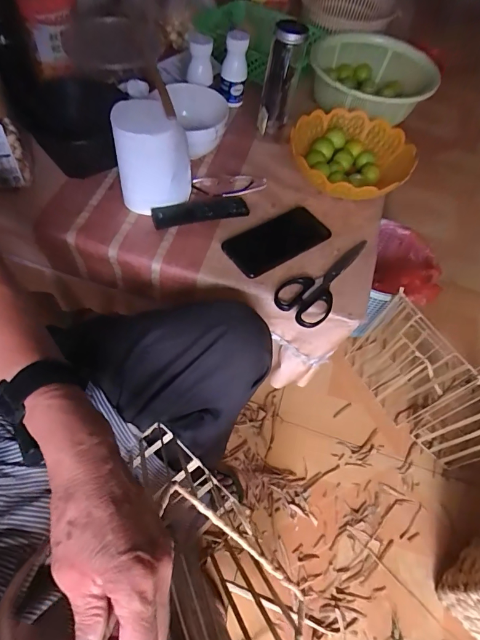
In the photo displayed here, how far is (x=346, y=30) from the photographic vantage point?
856mm

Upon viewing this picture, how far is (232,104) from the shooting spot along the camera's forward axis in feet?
2.547

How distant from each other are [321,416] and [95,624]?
0.746 metres

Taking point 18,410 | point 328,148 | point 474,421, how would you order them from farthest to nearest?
point 474,421 > point 328,148 > point 18,410

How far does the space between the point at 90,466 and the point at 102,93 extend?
59.4 centimetres

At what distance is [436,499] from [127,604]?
2.781 feet

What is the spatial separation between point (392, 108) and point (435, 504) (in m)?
0.802

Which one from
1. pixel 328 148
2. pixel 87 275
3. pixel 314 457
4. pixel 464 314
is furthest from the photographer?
pixel 464 314

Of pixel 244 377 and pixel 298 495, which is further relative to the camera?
pixel 298 495

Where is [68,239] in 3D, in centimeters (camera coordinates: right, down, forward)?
(-25.6, -11.7, 56.4)

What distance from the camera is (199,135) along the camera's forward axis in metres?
0.633

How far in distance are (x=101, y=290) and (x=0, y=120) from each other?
0.265 m

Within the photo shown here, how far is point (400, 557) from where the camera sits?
77.4cm

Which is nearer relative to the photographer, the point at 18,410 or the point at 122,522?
the point at 122,522

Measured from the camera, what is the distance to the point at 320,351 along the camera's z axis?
59.9 centimetres

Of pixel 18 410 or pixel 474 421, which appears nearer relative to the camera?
pixel 18 410

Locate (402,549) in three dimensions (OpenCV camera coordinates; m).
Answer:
(0.331, 0.474, 0.785)

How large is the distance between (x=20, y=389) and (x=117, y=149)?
376mm

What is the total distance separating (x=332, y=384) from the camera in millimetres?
966

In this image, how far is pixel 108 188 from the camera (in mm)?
616

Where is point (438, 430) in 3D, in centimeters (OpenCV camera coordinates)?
(43.2, 24.8, 87.3)

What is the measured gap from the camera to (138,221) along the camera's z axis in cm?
59.3

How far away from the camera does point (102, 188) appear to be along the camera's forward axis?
0.615m
